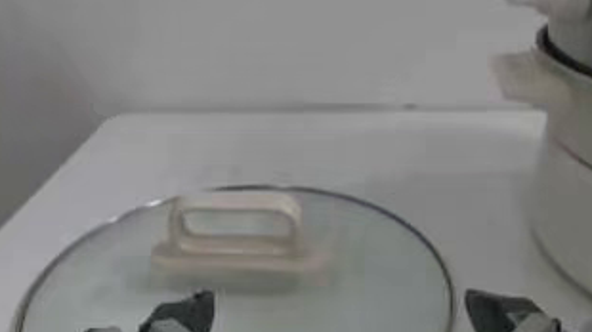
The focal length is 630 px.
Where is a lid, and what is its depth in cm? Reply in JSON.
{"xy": [323, 273], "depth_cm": 43.7}
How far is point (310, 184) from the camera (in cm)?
56.8
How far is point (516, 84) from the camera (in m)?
0.407
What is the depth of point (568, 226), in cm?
40.5
